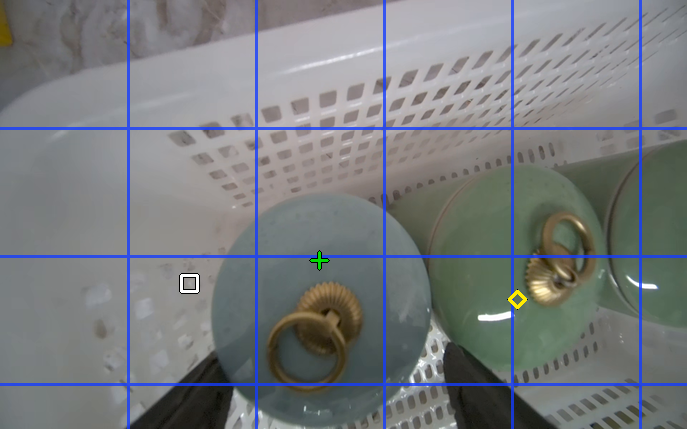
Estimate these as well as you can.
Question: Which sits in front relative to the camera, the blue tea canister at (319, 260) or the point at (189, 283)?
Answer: blue tea canister at (319, 260)

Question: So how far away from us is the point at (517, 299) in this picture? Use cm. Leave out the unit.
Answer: 8

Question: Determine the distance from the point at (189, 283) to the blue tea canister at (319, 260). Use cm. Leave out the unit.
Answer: 8

